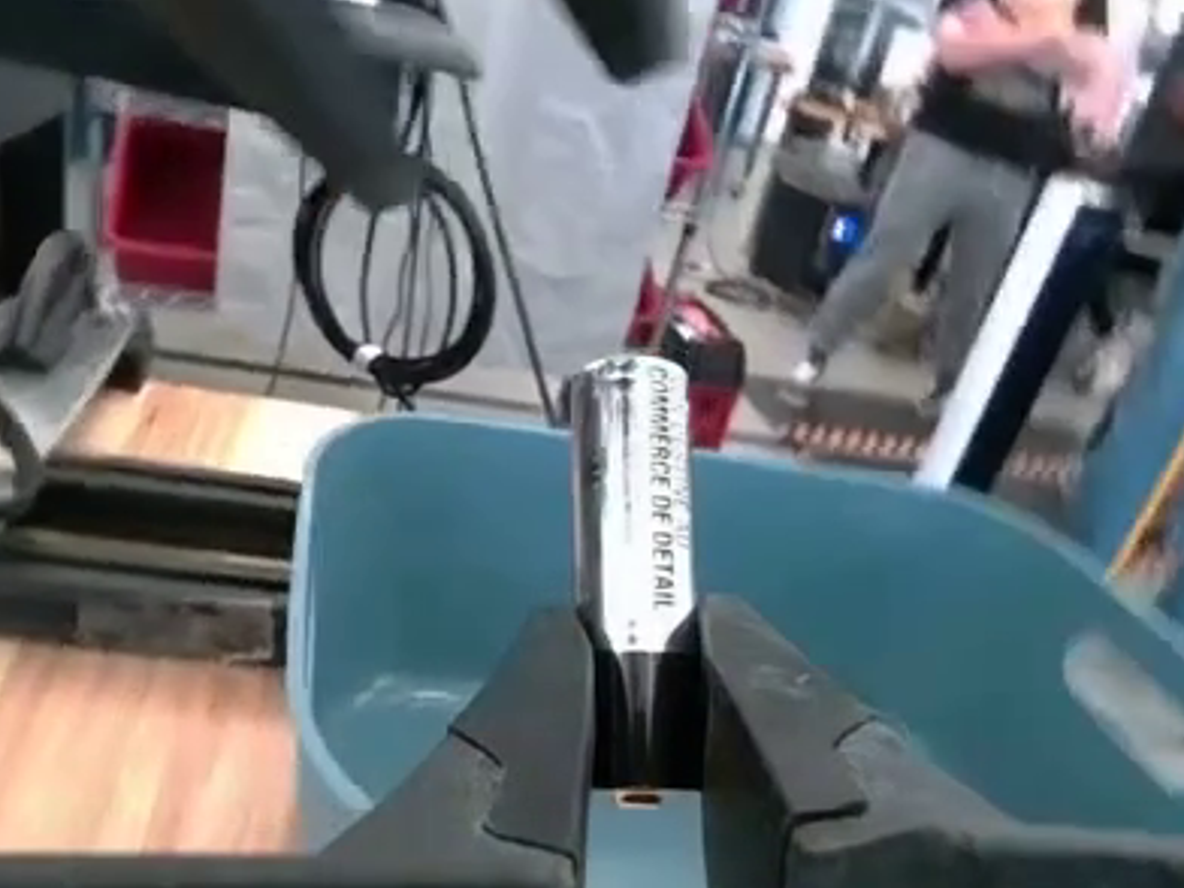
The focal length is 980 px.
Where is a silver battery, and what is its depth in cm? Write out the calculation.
Pixel: (632, 557)
Opposite edges: (624, 358), (648, 789)
Apparent span = √((648 − 624)² + (789 − 358)²) = 432 px
Physical span ≈ 4.9 cm
Depth = focal length × physical span ÷ apparent span = 980 × 4.9 ÷ 432 = 11.1 cm
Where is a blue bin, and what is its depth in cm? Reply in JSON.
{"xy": [949, 650], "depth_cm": 28.3}
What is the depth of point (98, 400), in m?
0.386
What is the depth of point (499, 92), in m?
1.751
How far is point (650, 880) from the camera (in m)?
0.235
